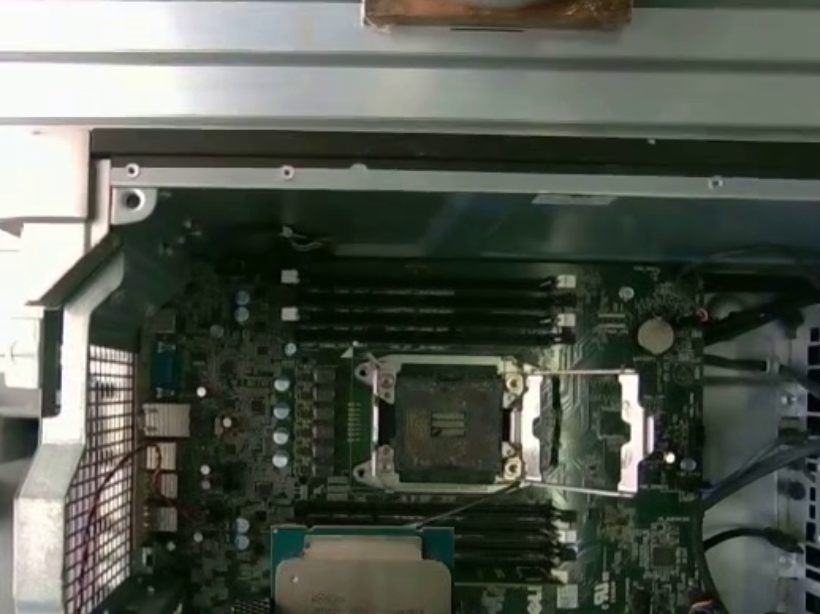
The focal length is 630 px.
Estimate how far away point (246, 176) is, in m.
0.201
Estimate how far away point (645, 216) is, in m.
0.230
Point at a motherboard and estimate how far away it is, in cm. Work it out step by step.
Position in the image: (505, 402)
Endpoints: (147, 461), (699, 482)
Size in pixels = sqrt((699 - 147)^2 + (482 - 461)^2) = 552 px
True size ≈ 30.0 cm
Distance = focal length * true size / size in pixels = 630 * 30.0 / 552 = 34.2 cm
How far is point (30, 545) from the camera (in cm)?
19.8
